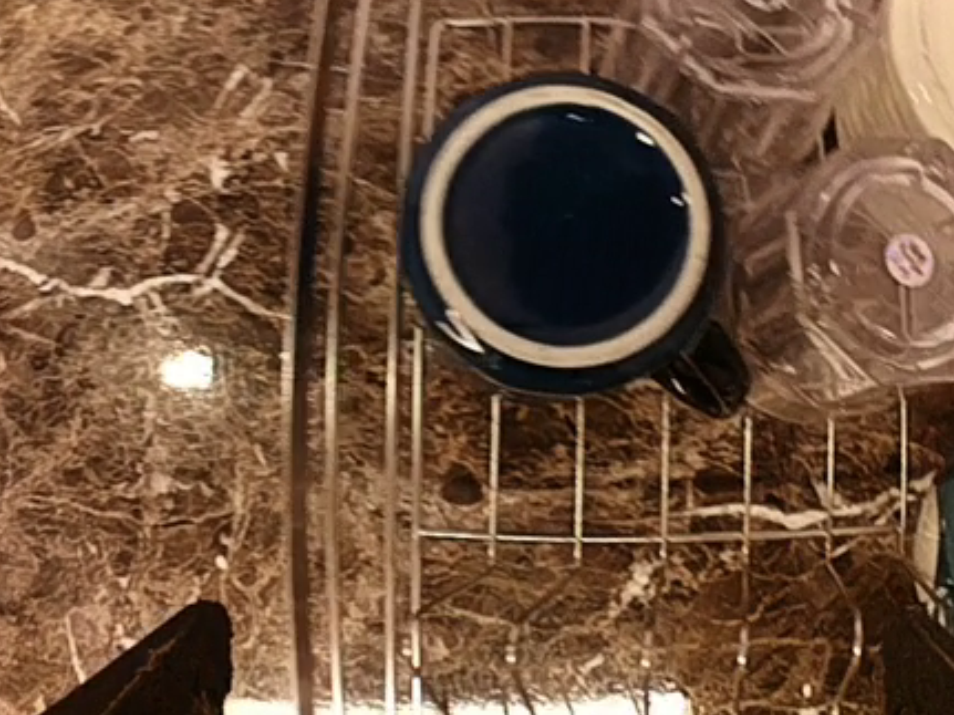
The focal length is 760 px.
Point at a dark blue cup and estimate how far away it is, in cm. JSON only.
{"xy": [561, 220], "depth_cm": 18.2}
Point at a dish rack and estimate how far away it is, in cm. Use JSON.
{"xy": [605, 603], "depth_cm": 27.3}
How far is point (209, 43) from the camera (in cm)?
31.6
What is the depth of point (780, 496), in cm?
27.7
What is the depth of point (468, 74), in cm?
30.7
